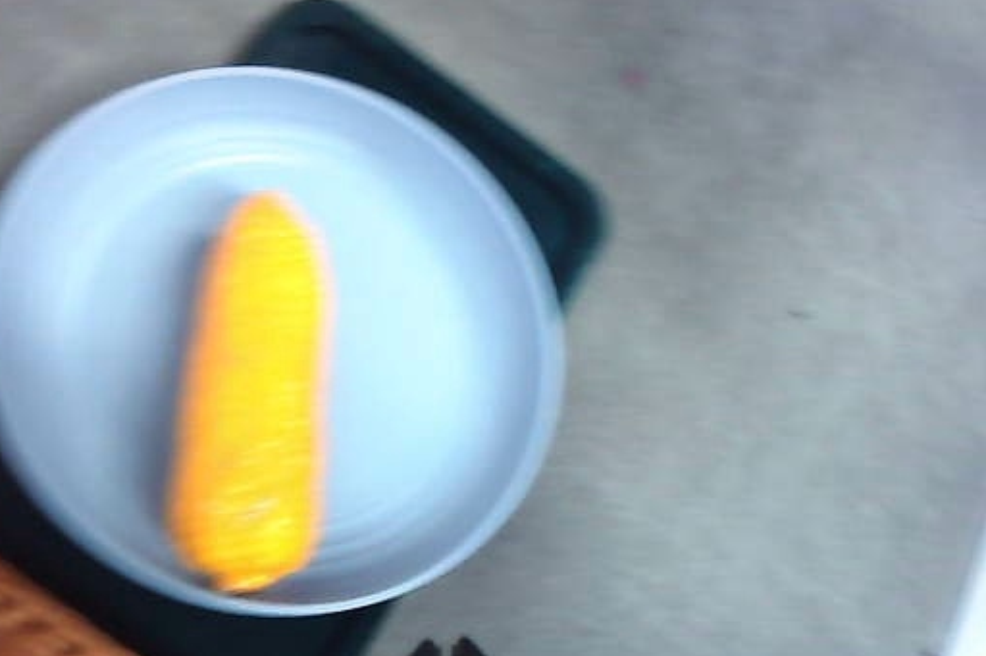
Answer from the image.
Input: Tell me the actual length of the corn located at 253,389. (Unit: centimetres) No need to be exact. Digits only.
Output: 14
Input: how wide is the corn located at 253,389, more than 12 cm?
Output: No
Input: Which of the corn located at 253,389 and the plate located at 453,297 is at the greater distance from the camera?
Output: plate
